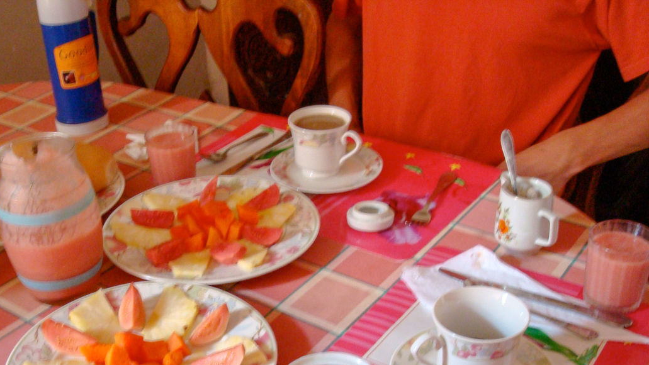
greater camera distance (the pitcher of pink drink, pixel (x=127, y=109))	Pixel (x=127, y=109).
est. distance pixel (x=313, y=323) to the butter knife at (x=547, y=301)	240 millimeters.
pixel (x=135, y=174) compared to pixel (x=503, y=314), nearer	Pixel (x=503, y=314).
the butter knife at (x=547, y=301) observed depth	1087 millimeters.
